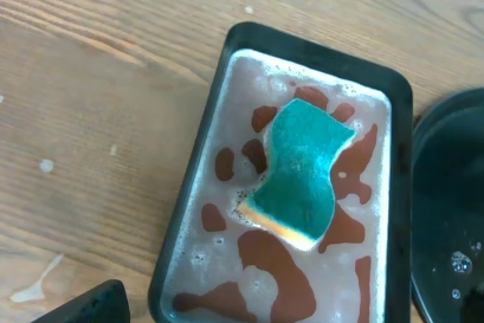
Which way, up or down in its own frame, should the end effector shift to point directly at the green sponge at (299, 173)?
down
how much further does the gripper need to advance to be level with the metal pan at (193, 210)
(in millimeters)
181 mm
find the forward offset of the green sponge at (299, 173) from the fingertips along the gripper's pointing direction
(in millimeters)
206 mm
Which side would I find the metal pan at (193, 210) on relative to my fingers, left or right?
left
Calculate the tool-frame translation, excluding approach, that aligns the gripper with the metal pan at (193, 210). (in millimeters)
left 79 mm, down 87 mm
